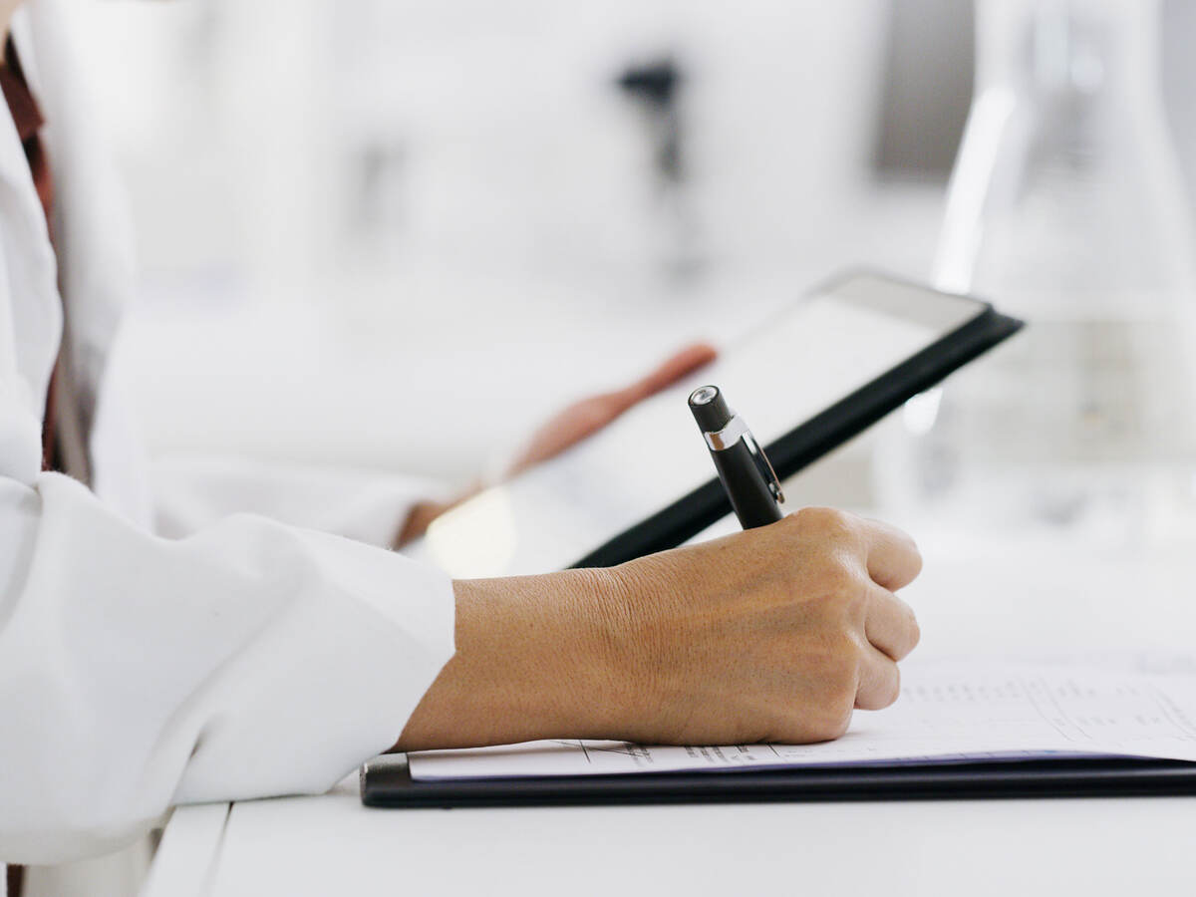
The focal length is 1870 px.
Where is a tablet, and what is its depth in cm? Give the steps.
Location: (665, 444)
Edges: (445, 568), (976, 300)
Span in pixels = sqrt((976 - 445)**2 + (568 - 300)**2) = 595 px
Physical span ~ 19.5 cm
Depth = focal length * physical span / span in pixels = 1870 * 19.5 / 595 = 61.3 cm
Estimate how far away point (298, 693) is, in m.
0.455
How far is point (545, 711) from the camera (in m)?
0.475
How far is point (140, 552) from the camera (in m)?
0.455
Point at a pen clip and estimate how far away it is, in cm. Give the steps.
Location: (763, 465)
Edges: (744, 430), (783, 502)
Span in pixels = sqrt((783 - 744)**2 + (502 - 430)**2) = 82 px
Physical span ~ 2.3 cm
Depth = focal length * physical span / span in pixels = 1870 * 2.3 / 82 = 52.5 cm
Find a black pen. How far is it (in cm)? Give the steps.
Location: (737, 459)
Edges: (700, 387), (769, 522)
Span in pixels = sqrt((769 - 700)**2 + (522 - 387)**2) = 152 px
Physical span ~ 4.1 cm
Depth = focal length * physical span / span in pixels = 1870 * 4.1 / 152 = 50.4 cm
